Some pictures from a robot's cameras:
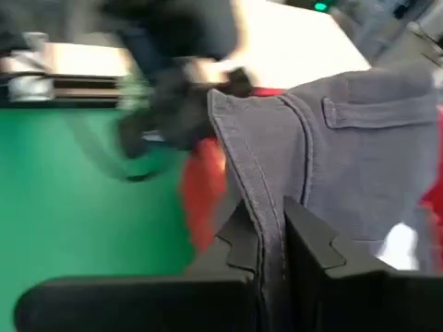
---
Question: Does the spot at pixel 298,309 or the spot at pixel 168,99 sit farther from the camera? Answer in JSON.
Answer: {"answer": "spot at pixel 168,99"}

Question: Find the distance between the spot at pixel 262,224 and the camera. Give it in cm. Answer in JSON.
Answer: {"answer_cm": 8}

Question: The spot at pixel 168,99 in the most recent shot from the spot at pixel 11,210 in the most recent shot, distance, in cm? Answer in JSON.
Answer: {"answer_cm": 31}

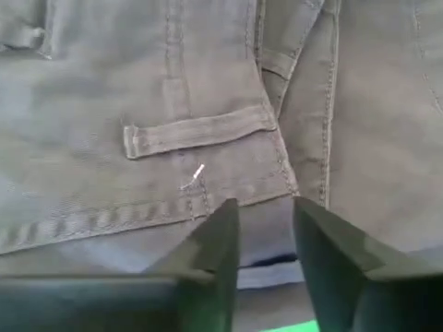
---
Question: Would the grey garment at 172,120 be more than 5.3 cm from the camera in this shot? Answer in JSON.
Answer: {"answer": true}

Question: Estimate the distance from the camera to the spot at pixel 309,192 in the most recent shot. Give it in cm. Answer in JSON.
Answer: {"answer_cm": 14}

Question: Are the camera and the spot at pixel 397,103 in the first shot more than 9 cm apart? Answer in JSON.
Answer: {"answer": true}

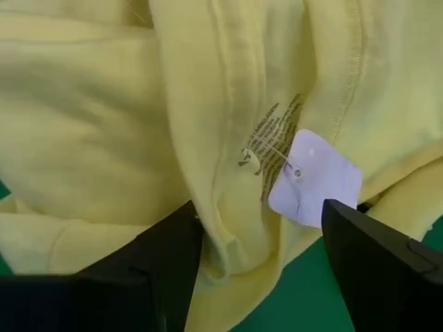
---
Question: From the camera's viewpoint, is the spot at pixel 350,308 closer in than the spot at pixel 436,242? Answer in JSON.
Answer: {"answer": true}

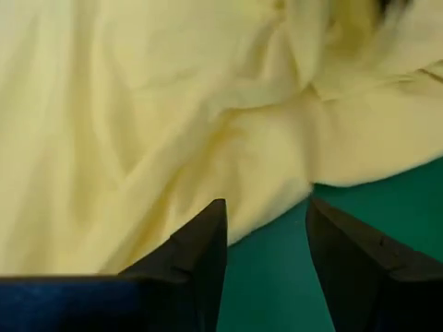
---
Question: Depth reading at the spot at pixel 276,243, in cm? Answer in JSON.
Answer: {"answer_cm": 19}

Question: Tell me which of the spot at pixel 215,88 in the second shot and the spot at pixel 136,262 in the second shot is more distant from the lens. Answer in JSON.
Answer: {"answer": "spot at pixel 215,88 in the second shot"}

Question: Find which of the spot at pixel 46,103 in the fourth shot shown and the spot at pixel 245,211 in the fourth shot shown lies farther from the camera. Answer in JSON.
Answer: {"answer": "spot at pixel 46,103 in the fourth shot shown"}

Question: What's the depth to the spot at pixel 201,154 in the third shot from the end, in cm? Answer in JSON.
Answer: {"answer_cm": 13}

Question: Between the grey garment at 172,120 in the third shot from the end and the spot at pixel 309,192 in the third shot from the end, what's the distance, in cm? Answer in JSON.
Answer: {"answer_cm": 7}

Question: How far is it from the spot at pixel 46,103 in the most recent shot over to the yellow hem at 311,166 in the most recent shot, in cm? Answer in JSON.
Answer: {"answer_cm": 20}

